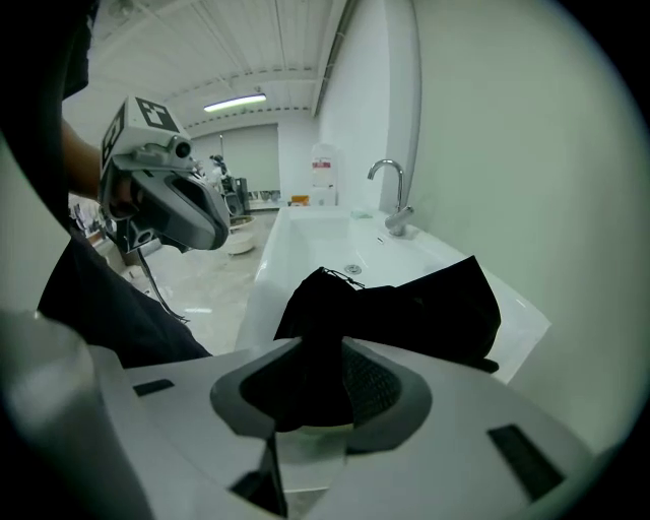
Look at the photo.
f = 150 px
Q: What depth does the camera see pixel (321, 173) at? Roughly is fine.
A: 1.5 meters
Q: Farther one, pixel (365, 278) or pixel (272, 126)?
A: Pixel (272, 126)
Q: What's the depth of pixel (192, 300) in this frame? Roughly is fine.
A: 1.3 meters
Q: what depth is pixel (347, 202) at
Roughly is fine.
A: 1.3 meters
